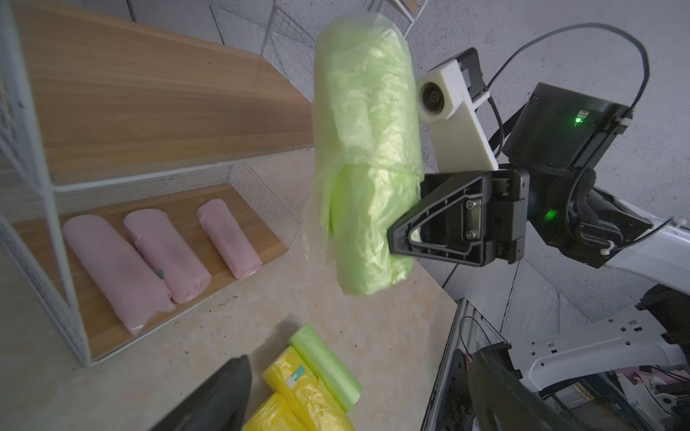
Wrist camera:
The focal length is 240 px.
If you covered the left half of this photo with your hand, would most of the pale pink roll located at (x=164, y=249) still be visible?
no

Which sideways nudge to the separate pink roll located at (x=137, y=293) is the risky one with the green roll located at (x=343, y=387) nearby, right or left from the camera's view?
right

Would sliding the separate pink roll located at (x=137, y=293) a little rightward in the image bring it nearer to the green roll located at (x=343, y=387)?
yes

Pick the item nearer the photo's right edge: the yellow roll located at (x=291, y=379) or the pale pink roll located at (x=164, y=249)?
the yellow roll

